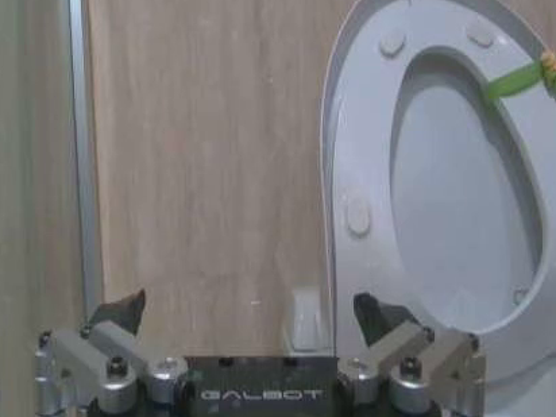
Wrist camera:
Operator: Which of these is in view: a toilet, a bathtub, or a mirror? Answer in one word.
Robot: Toilet
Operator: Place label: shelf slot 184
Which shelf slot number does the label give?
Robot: The label gives shelf slot 184.
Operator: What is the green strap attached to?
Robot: The raised toilet seat
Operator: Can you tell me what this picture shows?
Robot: A robot gripper with two open fingers is in front of a white toilet with a green strap on its seat, beside a wood-look surface.
Operator: Is the lid at <365, 123> or pixel <200, 4> the nearer one? Answer in a sentence.
Robot: Weighing the lid at <365, 123> against pixel <200, 4> for camera distance, the nearer is the lid at <365, 123>.
